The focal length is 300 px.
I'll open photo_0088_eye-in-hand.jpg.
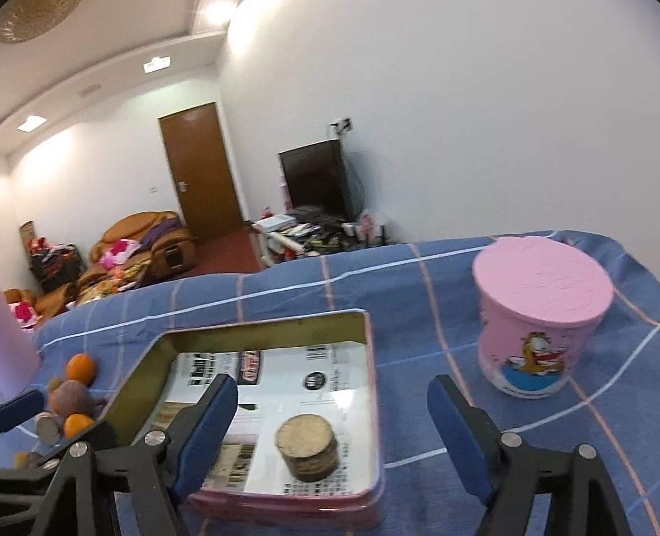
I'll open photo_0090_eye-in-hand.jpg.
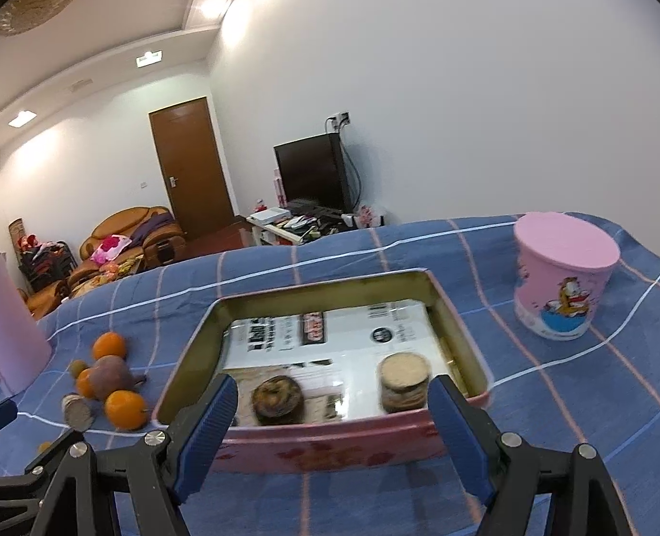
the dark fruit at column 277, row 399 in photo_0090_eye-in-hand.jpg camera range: 17.5 centimeters
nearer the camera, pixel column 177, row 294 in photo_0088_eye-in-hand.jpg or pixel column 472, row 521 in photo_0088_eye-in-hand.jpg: pixel column 472, row 521 in photo_0088_eye-in-hand.jpg
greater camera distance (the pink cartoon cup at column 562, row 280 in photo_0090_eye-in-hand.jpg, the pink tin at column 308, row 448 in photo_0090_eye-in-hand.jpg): the pink cartoon cup
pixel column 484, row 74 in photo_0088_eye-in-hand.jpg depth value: 71.2 centimeters
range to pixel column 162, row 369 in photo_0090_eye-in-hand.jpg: 25.5 centimeters
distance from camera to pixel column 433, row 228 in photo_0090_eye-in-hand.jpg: 30.5 centimeters
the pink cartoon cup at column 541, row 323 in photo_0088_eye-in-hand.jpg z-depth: 12.6 centimeters
